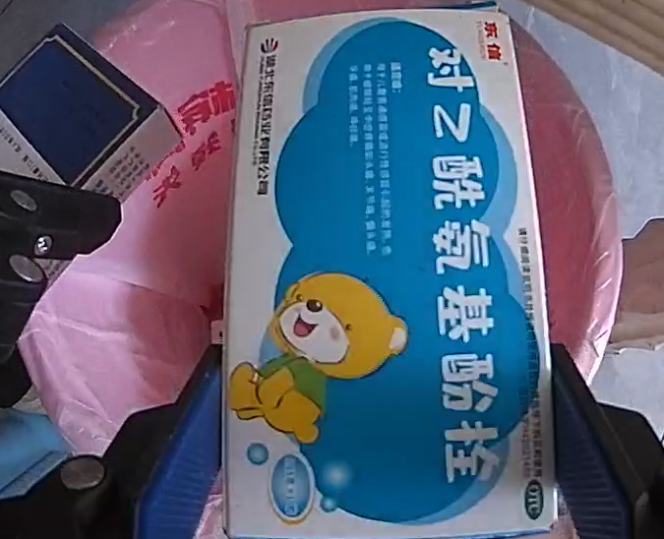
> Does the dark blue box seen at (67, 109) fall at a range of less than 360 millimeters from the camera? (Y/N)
Y
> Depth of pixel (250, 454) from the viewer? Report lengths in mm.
about 107 millimeters
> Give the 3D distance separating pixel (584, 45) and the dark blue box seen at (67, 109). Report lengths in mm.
about 533 millimeters
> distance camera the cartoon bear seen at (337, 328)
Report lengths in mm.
about 110 millimeters
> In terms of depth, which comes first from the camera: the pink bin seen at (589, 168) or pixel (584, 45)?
the pink bin seen at (589, 168)
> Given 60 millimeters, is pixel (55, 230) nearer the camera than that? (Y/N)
N
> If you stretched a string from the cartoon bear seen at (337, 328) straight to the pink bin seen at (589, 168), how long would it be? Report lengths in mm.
about 170 millimeters
